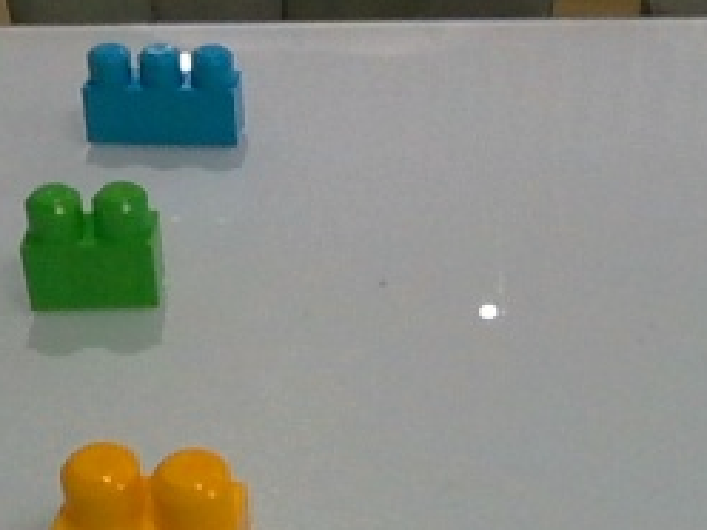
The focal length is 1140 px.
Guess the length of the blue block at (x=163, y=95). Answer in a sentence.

I'd say 0.097 meters.

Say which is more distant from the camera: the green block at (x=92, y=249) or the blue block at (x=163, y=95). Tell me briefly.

The blue block, by depth.

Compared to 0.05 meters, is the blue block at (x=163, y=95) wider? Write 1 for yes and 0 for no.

1

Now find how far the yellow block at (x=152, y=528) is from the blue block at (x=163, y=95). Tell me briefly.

Around 0.357 meters, point to point.

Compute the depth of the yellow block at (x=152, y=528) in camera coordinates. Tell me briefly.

0.379 meters or so.

